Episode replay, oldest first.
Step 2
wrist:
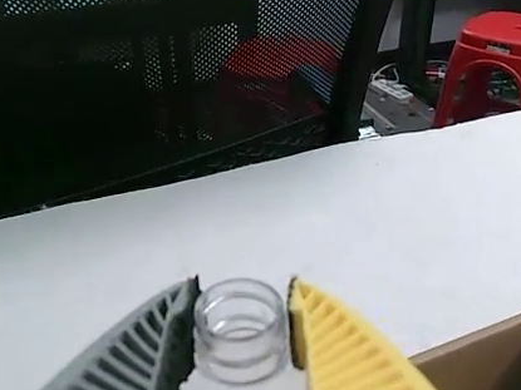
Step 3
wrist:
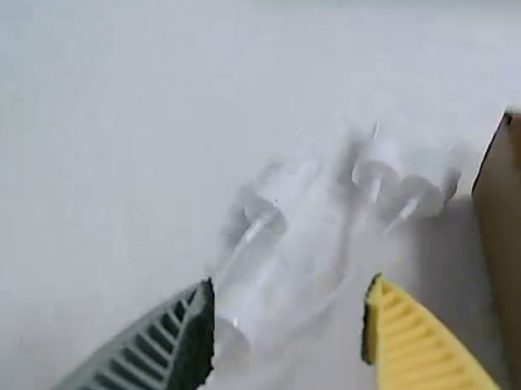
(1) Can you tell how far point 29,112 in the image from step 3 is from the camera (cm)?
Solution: 31.6
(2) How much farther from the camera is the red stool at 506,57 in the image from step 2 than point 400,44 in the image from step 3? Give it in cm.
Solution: 111.1
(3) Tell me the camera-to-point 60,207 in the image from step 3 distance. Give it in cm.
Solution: 27.3
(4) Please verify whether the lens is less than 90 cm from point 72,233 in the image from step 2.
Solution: Yes
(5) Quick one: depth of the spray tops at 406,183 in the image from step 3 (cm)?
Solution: 27.1
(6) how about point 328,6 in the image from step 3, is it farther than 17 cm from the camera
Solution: Yes
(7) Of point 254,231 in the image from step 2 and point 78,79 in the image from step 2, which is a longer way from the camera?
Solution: point 78,79 in the image from step 2
